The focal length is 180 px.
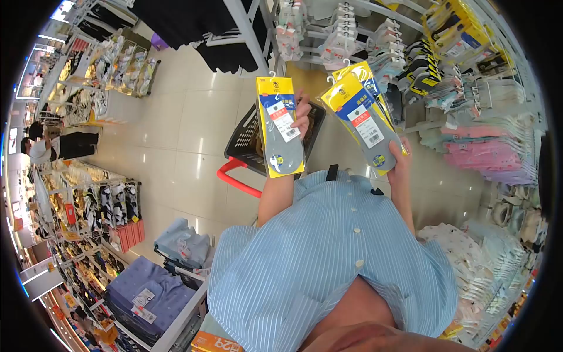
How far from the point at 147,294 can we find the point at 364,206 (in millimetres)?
757

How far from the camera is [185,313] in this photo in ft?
1.297

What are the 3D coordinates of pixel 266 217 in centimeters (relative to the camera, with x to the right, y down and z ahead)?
(-2.8, 10.3, 43.8)

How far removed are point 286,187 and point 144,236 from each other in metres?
2.196

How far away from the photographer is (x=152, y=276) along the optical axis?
0.504 meters

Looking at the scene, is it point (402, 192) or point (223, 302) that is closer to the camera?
point (223, 302)

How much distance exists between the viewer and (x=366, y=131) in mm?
355

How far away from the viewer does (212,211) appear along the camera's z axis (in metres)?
1.696

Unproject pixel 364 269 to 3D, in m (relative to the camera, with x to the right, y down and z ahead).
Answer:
(0.110, 0.119, 0.187)

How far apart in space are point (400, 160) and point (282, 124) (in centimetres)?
28.7

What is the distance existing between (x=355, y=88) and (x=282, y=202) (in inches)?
12.54

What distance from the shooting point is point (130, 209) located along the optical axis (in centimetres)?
154.1

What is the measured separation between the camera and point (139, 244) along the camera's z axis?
1.585 meters

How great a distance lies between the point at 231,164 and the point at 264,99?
47.9 centimetres

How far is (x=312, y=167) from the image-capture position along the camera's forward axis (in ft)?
4.708

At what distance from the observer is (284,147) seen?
41.0 centimetres

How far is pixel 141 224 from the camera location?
1688mm

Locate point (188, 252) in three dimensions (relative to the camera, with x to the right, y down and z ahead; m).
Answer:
(-0.464, 0.399, 0.791)

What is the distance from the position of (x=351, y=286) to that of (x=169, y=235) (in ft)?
2.781
